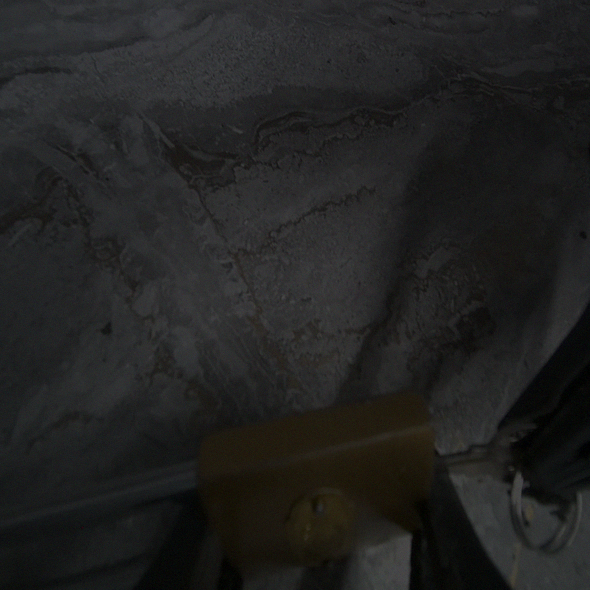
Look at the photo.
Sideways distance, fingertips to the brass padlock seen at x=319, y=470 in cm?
left by 0.1
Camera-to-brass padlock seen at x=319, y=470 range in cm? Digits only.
6.1
